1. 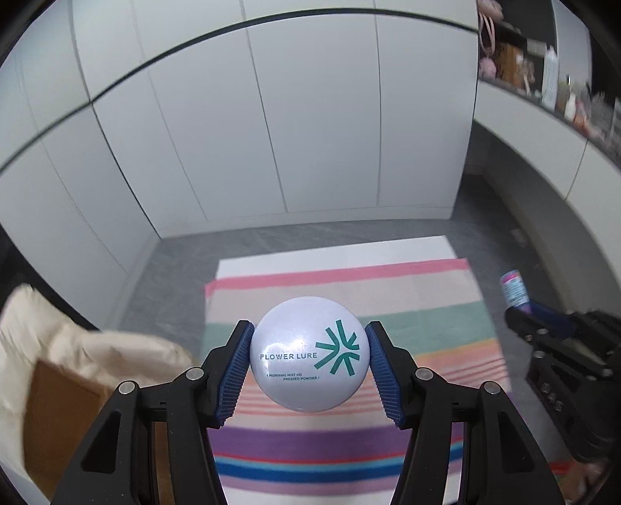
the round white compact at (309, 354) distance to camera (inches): 4.0
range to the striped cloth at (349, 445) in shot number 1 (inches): 10.7
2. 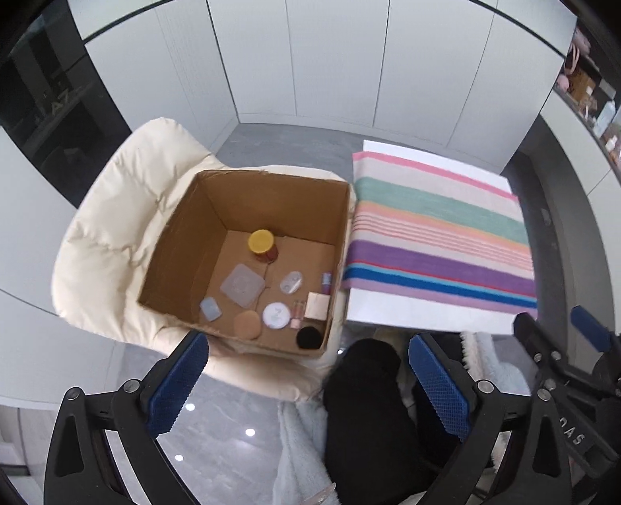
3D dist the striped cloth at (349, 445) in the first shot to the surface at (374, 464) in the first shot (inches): 2.0
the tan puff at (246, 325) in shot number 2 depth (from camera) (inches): 19.1
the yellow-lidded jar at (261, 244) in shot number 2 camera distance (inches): 20.2
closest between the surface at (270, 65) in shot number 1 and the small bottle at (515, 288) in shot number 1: small bottle at (515, 288) in shot number 1
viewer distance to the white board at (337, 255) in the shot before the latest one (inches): 20.6
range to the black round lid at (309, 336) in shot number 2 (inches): 18.8
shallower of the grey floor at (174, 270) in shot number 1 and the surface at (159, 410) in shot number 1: surface at (159, 410) in shot number 1
